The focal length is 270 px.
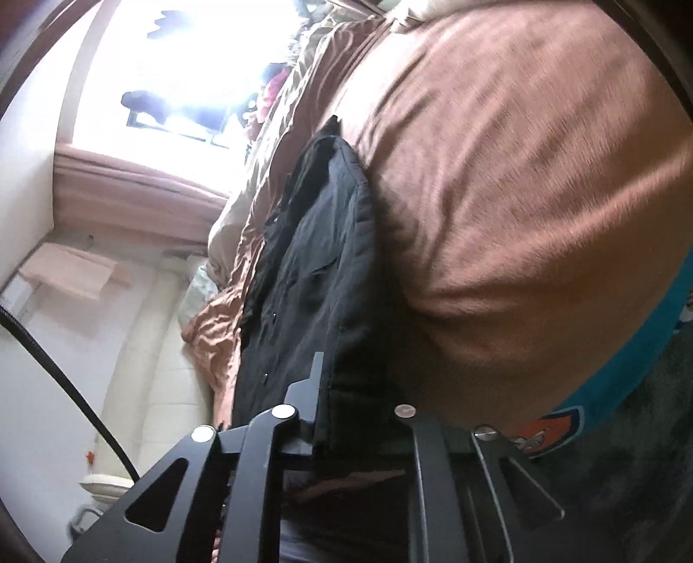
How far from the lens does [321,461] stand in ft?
0.229

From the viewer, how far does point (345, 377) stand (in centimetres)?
9.4

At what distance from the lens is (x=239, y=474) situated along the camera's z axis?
53 mm

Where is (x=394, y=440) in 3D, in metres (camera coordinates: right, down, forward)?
(0.016, 0.048, 0.076)

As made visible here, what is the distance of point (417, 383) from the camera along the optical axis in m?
0.129

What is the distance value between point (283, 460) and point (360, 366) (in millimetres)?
45

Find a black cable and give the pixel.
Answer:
[65,381]

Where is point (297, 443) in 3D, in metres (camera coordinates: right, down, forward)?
(-0.014, 0.048, 0.074)

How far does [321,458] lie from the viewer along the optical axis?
0.070 m

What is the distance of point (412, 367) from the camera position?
5.13 inches

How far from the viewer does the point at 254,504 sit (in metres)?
0.043

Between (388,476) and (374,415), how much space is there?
2.7 centimetres

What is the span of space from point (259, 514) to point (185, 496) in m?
0.020

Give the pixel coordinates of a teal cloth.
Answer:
(624,359)

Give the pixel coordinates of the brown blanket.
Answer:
[511, 208]

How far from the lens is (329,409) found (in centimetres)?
8.3

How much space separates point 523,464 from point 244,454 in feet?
0.256
